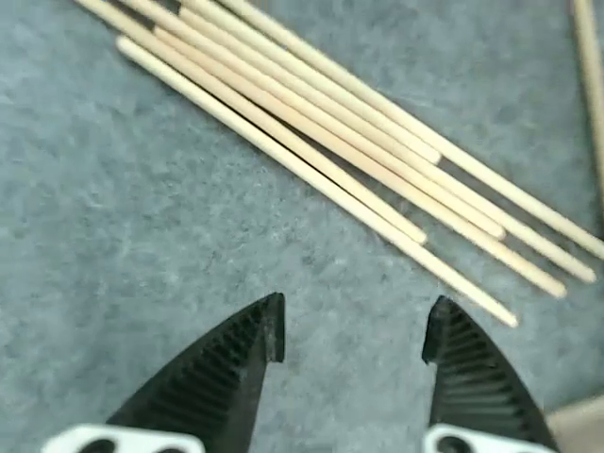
Could you estimate how far the spot at [270, 45] is from the camera, in cm? Reply in plain English. Answer: 18.5 cm, roughly.
Work out how far the spot at [562, 140] is from the spot at [445, 51]. Report lengths in cm. Reply in plain English. Answer: Best guess: 7.0 cm.
Say the depth of the spot at [445, 51]. Report lengths in cm. Reply in plain English. Answer: Around 19.6 cm.
the spot at [170, 194] further than 45 cm from cam
(yes/no) Answer: no
